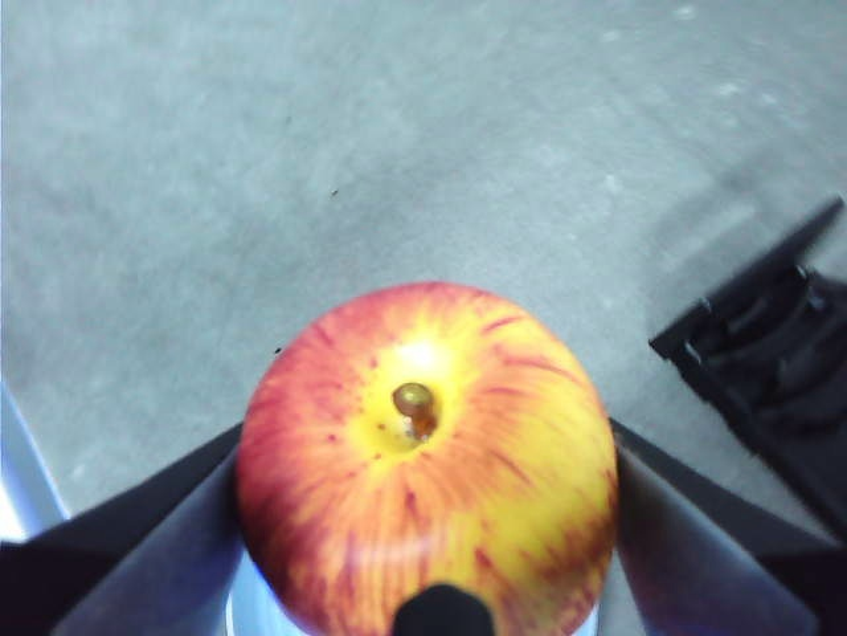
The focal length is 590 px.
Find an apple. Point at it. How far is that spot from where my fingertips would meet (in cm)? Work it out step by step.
Where the fingertips would meet: pixel (433, 431), depth ≈ 13.4 cm
Apple: pixel (428, 456), depth ≈ 8.9 cm
Ahead = object depth − fingertip depth = 8.9 − 13.4 = -4.5 cm
Right of the fingertips ≈ -0.1 cm
Down from the fingertips ≈ -0.5 cm
Total distance = √(ahead² + right² + down²) = √((-4.5)² + (-0.1)² + (-0.5)²) = 4.5 cm
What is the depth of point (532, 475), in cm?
8.8
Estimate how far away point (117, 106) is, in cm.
44.3
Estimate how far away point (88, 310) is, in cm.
39.4
